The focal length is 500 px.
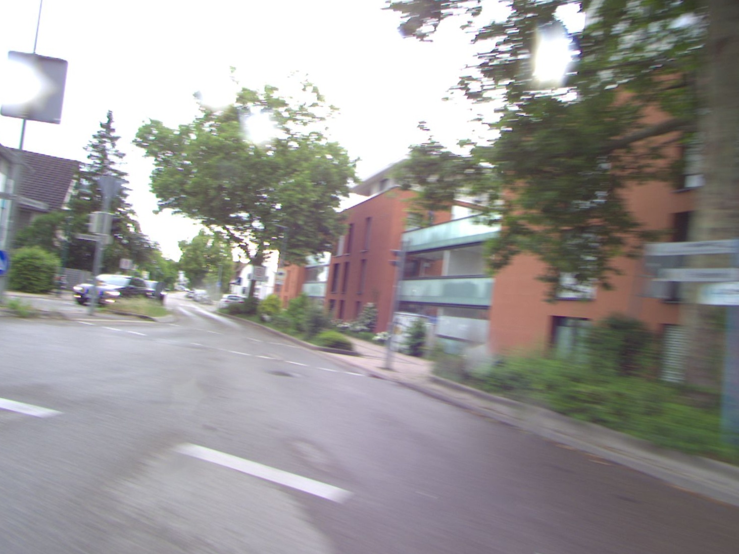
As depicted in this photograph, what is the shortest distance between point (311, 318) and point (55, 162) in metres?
43.5

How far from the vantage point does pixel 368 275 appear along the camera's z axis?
1327 inches

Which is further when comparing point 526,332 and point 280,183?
point 280,183

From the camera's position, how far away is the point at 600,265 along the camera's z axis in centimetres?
1208

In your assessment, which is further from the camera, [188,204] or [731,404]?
[188,204]

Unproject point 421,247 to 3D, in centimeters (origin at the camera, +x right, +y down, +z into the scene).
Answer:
(294, -163, 2867)

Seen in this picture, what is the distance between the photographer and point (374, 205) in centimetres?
3448

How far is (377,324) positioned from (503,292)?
1252 cm

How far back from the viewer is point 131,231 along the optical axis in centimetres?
4558

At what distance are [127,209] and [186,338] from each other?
1486 inches

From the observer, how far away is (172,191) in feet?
96.0

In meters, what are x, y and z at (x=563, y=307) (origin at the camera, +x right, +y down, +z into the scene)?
(6.46, 0.99, 16.70)

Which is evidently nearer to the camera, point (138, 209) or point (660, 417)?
point (660, 417)

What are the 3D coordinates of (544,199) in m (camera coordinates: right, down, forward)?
(2.99, -1.27, 8.61)

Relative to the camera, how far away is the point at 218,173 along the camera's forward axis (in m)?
26.4

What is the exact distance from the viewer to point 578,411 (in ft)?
22.6

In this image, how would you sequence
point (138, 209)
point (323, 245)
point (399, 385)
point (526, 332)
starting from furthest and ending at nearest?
point (138, 209)
point (323, 245)
point (526, 332)
point (399, 385)

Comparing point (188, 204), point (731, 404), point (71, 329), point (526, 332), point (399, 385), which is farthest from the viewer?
point (188, 204)

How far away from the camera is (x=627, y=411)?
250 inches

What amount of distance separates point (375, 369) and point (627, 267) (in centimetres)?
818

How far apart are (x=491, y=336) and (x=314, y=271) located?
35348 millimetres

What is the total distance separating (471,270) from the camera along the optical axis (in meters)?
26.4

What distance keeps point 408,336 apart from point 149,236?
1462 inches
